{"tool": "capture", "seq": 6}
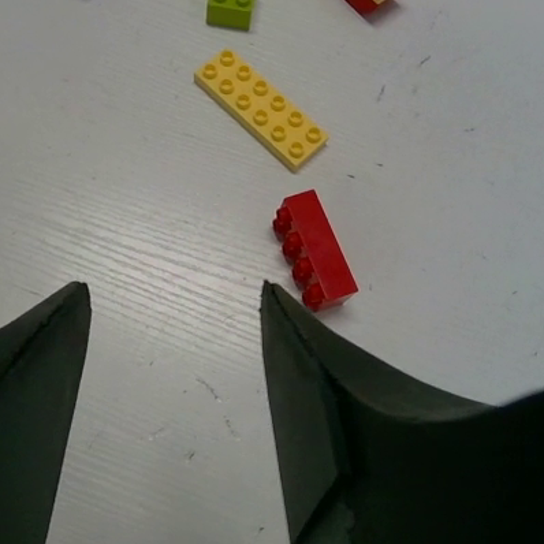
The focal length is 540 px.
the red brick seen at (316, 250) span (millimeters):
65
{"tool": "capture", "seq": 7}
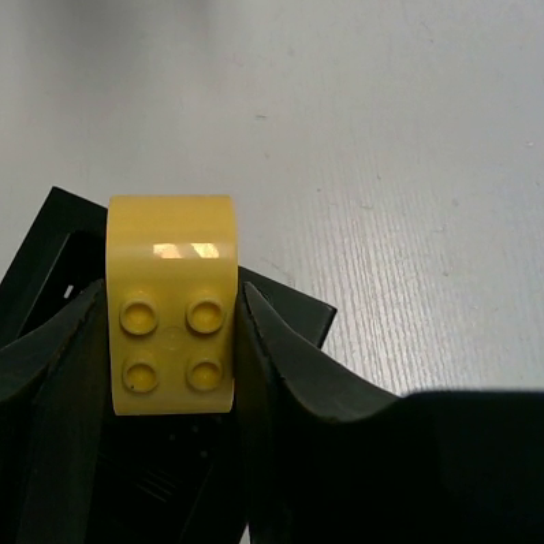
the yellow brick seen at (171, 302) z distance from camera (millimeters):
129
